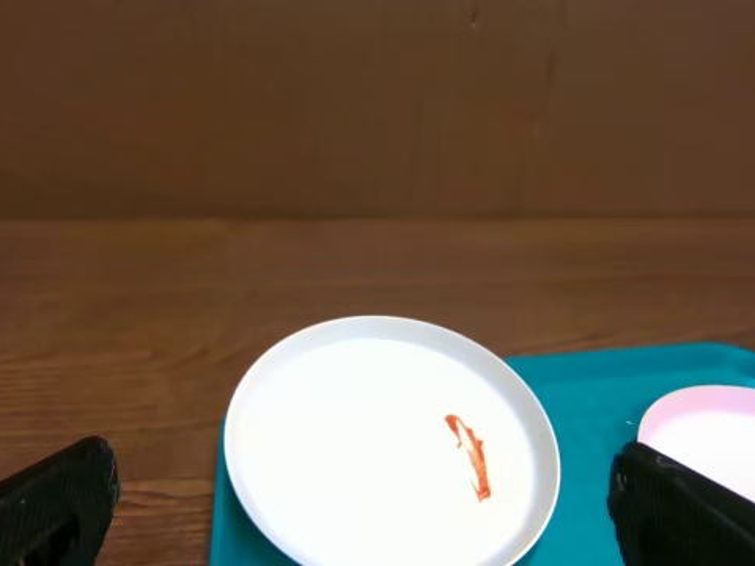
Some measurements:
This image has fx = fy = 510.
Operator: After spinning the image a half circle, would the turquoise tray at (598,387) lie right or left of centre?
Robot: left
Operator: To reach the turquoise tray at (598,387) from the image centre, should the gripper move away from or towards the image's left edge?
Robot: away from
